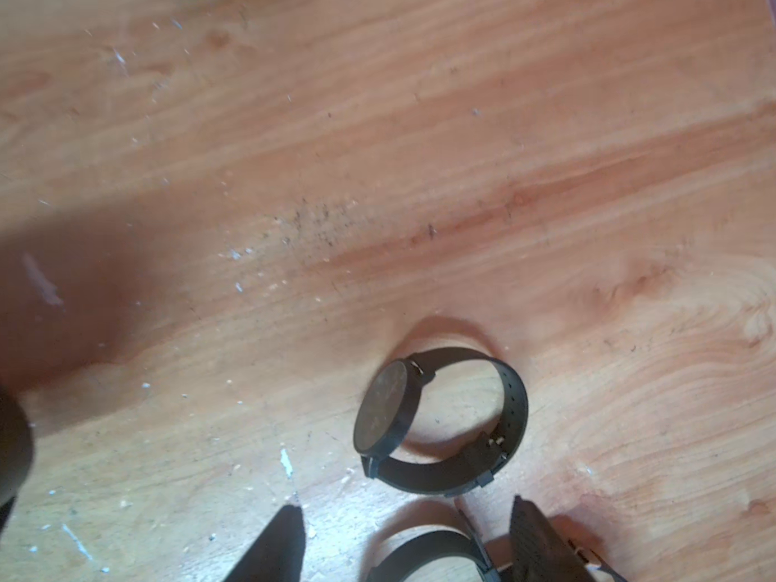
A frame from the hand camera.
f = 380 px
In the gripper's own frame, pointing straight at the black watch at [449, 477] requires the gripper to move down.
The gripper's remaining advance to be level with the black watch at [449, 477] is 57 mm.
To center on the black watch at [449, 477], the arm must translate right.
